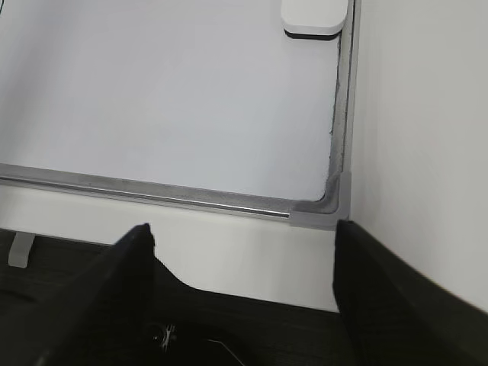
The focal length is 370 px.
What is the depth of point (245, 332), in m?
0.912
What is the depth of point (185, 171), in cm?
34.5
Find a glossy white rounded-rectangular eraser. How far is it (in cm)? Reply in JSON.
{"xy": [313, 18], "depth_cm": 36.4}
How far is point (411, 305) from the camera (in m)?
0.074
